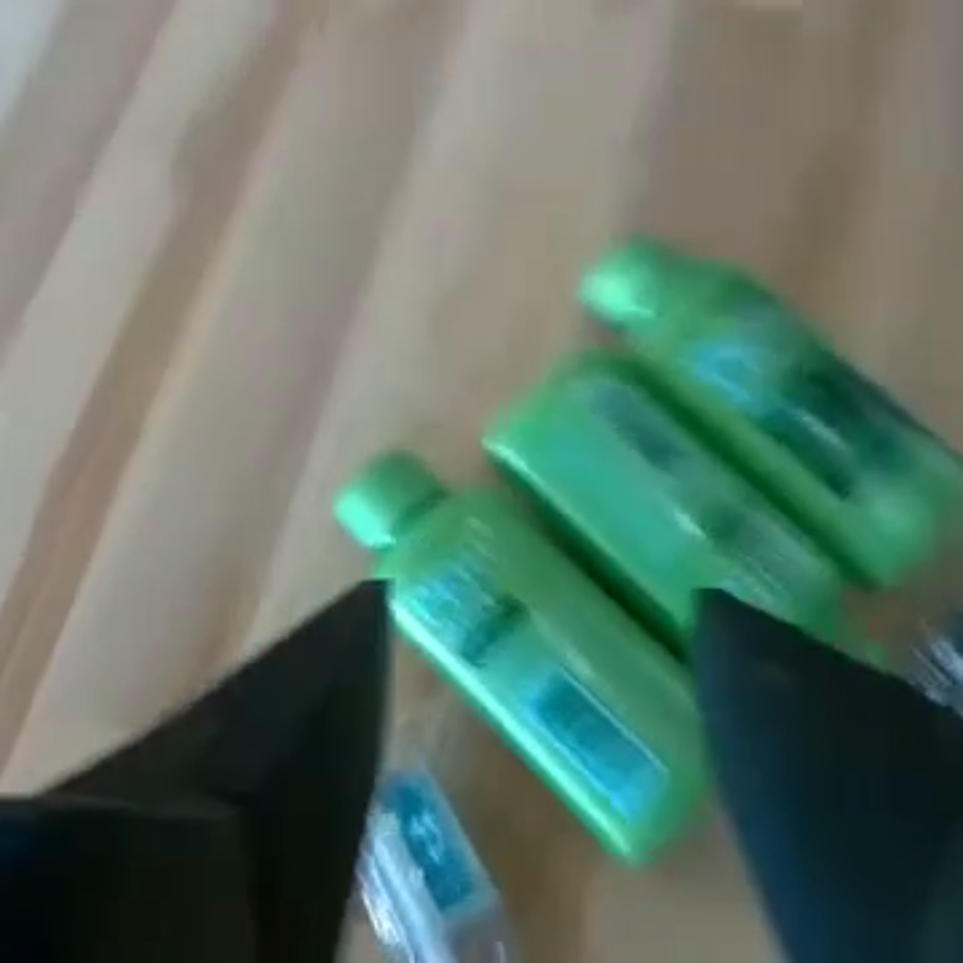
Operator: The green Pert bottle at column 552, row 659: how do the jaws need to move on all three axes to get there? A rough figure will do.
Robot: right: 1cm; down: 4cm; forward: 5cm
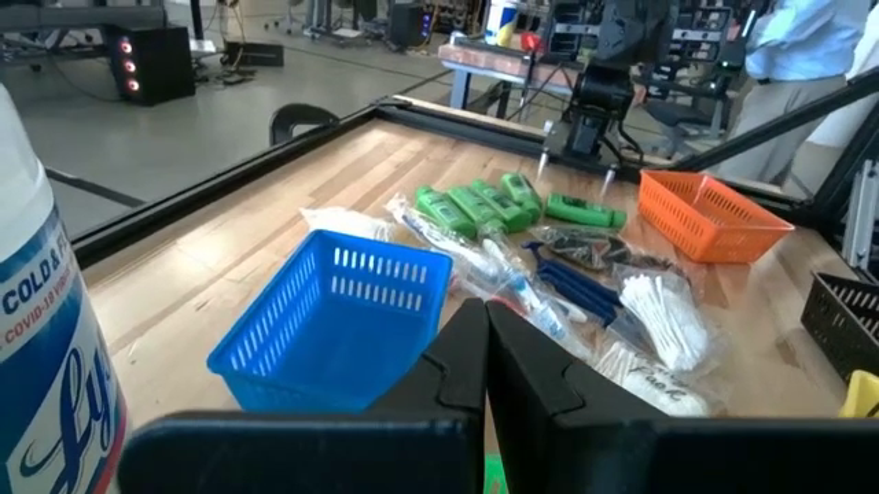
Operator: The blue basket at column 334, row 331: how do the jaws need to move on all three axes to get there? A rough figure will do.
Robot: left: 9cm; down: 12cm; forward: 20cm
